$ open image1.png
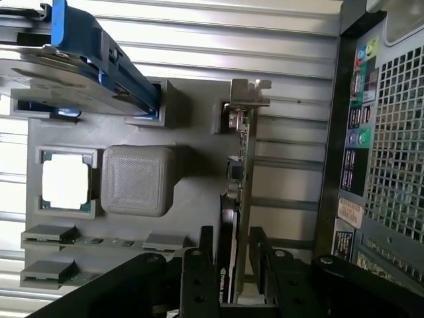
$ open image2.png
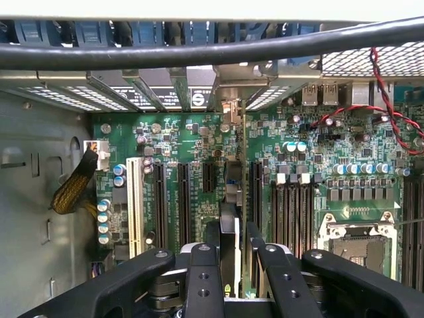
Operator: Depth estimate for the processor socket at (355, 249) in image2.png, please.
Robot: Roughly 23.5 cm.
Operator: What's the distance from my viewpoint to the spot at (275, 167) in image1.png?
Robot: Roughly 25.3 cm.
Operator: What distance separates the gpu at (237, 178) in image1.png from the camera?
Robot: Roughly 17.7 cm.
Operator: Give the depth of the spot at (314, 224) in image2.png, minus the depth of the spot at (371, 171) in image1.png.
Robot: 4.3 cm.
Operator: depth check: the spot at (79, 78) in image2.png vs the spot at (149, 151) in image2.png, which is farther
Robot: The spot at (149, 151) in image2.png.
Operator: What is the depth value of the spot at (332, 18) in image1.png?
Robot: Roughly 24.2 cm.
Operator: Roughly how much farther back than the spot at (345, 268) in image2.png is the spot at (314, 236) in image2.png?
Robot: Roughly 14.0 cm.
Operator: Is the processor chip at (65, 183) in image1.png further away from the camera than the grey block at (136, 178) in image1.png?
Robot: Yes.
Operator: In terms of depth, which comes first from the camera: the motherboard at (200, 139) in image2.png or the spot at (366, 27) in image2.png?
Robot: The spot at (366, 27) in image2.png.
